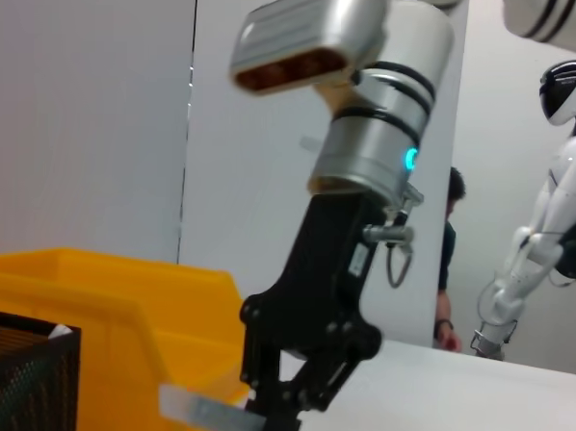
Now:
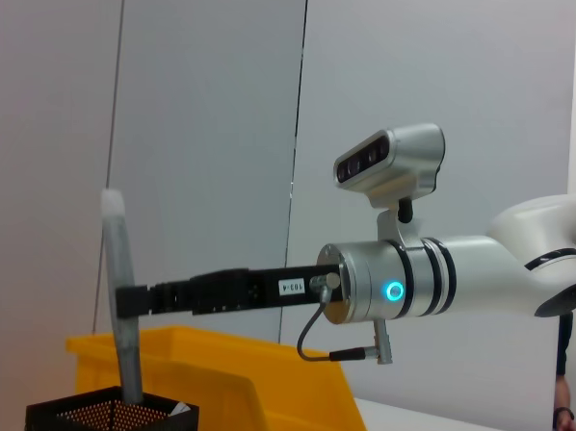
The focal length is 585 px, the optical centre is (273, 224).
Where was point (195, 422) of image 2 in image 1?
[77, 344]
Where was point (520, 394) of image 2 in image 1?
[404, 307]
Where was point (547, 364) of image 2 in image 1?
[430, 278]
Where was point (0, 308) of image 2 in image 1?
out of view
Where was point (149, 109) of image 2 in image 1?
[23, 6]
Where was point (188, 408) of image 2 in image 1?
[69, 330]
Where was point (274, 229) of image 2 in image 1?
[170, 148]
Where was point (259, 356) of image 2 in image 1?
[152, 276]
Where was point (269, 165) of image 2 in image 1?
[164, 79]
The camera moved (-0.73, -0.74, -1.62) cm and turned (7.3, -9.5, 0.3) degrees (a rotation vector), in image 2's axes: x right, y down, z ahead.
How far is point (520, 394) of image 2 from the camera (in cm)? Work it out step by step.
In image 1: (404, 307)
Lens distortion: small
Without the rotation = (404, 307) rotated by (-7.3, 9.5, -0.3) degrees = (517, 391)
Parallax in x = 517 - 520 = -3 px, too small to triangulate
Depth ≈ 79.7 cm
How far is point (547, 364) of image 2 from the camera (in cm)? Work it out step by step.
In image 1: (430, 278)
Lens distortion: small
Without the rotation = (430, 278) rotated by (-7.3, 9.5, -0.3) degrees = (545, 359)
Parallax in y = 359 - 364 = -5 px, too small to triangulate
Depth ≈ 78.5 cm
